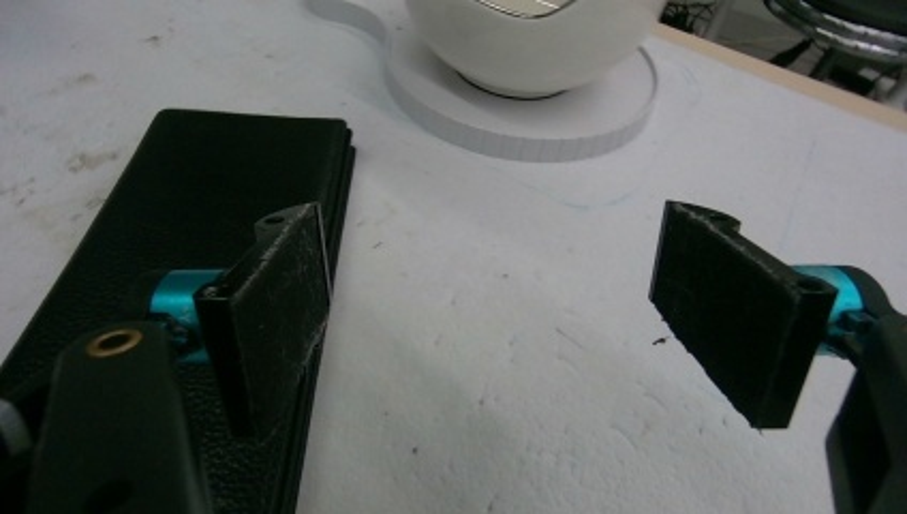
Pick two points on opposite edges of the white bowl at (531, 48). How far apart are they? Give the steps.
Actual span ~ 10.2 cm
Edges: (431, 49), (636, 49)
Span in pixels = 636 - 431 = 205 px
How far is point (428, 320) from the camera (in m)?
0.181
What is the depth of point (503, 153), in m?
0.242
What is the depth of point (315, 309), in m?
0.104
